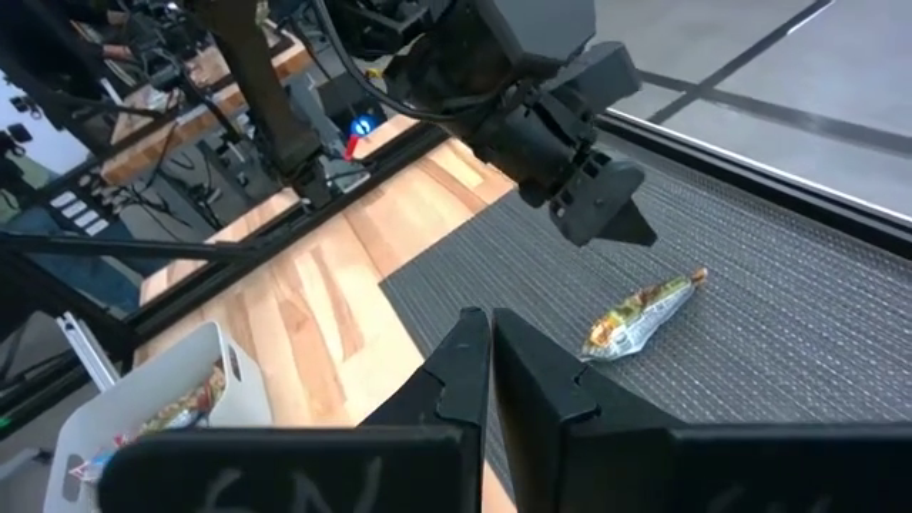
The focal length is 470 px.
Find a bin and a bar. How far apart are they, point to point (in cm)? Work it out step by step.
Bin: at (173, 385), depth ~ 52.7 cm
Bar: at (644, 317), depth ~ 38.9 cm
Gap across the image ~ 49.1 cm
Depth gap = 52.7 - 38.9 = 13.8 cm
Straight-line distance = sqrt(gap across the image**2 + depth gap**2) = sqrt(49.1**2 + 13.8**2) = 51.0 cm
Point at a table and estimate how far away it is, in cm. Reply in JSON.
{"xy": [315, 287], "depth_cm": 62.7}
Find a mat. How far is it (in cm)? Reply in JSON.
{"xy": [798, 328], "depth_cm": 35.6}
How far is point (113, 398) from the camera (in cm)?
50.8
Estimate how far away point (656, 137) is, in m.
0.548
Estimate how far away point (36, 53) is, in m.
2.040
